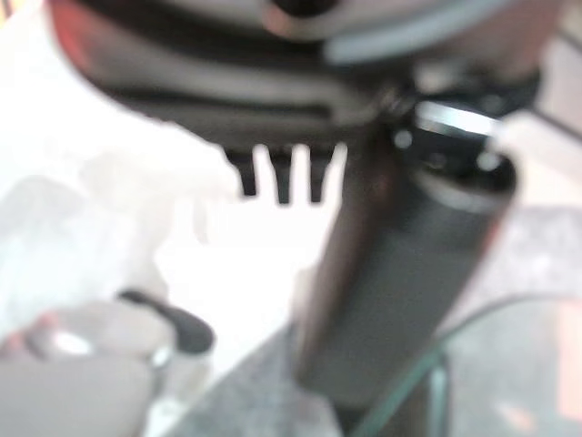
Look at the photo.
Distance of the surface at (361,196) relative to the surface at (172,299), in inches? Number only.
20.0
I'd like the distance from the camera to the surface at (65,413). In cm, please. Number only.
13.0
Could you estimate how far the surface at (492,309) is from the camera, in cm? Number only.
26.8
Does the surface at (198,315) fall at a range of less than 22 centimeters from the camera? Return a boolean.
false
